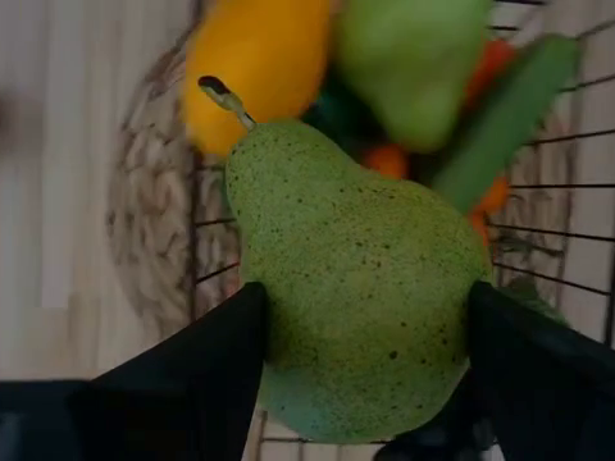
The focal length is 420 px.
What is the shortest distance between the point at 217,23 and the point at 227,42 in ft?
0.047

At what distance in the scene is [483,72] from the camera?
0.758 ft

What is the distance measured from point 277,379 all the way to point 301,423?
0.013m

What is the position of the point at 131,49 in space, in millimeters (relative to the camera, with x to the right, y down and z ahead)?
(-138, -142, 333)

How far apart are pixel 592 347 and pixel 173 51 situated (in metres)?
0.335

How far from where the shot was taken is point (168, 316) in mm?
337

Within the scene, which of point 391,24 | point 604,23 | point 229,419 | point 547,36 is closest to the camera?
point 229,419

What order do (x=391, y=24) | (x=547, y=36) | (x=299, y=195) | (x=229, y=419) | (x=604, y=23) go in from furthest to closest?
(x=604, y=23), (x=547, y=36), (x=391, y=24), (x=299, y=195), (x=229, y=419)

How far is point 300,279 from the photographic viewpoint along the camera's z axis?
9.7cm

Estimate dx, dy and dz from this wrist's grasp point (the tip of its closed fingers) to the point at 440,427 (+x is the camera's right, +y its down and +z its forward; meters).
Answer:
(0.056, 0.087, 0.112)

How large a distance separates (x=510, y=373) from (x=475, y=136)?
16.2 cm

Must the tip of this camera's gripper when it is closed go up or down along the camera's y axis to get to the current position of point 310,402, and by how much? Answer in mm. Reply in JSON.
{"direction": "down", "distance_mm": 20}

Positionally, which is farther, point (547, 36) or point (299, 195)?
point (547, 36)

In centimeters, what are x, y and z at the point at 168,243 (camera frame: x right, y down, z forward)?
(-10.8, 1.1, 33.1)

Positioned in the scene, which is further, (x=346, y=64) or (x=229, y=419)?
(x=346, y=64)

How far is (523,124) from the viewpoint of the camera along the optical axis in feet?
0.695

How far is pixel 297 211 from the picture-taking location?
10.6 cm

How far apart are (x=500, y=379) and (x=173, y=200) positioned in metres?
0.290

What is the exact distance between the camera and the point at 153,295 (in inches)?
13.22

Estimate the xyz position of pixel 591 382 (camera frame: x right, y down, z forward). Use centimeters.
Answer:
(4.2, 2.2, 5.8)

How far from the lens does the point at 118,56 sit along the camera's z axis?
0.333m

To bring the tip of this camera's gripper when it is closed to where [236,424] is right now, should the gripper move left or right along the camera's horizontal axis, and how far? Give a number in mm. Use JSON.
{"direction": "left", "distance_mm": 30}

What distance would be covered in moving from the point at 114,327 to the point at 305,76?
0.273m

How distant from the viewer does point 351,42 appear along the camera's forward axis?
0.637 ft

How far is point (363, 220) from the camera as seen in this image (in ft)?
0.327

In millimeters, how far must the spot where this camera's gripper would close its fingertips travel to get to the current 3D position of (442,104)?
132
